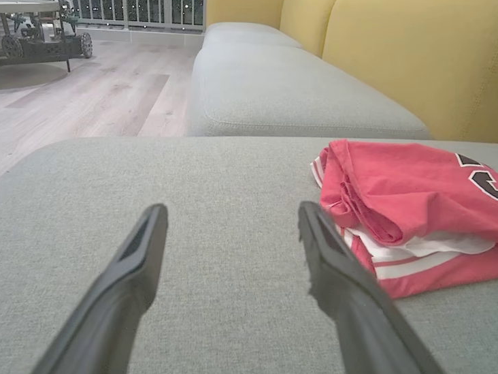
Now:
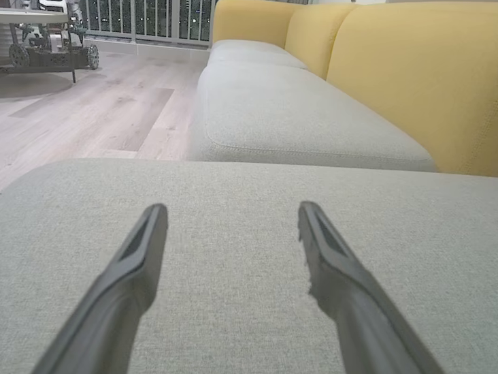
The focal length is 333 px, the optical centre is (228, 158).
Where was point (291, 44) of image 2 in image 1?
[286, 24]
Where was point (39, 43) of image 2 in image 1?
[31, 34]
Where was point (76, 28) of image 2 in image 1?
[68, 16]
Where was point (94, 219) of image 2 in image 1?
[100, 189]
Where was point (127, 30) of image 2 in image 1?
[119, 18]
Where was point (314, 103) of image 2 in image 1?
[310, 80]
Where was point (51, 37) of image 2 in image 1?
[43, 27]
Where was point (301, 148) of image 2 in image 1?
[298, 122]
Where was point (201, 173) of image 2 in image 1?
[201, 145]
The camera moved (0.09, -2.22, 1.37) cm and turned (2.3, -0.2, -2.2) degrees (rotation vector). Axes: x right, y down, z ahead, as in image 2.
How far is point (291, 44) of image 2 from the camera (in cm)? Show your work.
Same point in image 1: (286, 24)
Lens distortion: small
With the camera's turn undone = (286, 24) rotated by (-2.3, 0.2, 2.2) degrees = (291, 42)
Shift in y = 42 − 44 = -2 px, too small to triangulate
Depth ≈ 247.0 cm
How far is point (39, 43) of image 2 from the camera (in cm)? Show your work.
Same point in image 1: (31, 34)
Lens distortion: small
With the camera's turn undone = (31, 34) rotated by (-2.3, 0.2, 2.2) degrees = (40, 42)
Shift in x = 40 − 39 = 1 px, too small to triangulate
Depth ≈ 263.0 cm
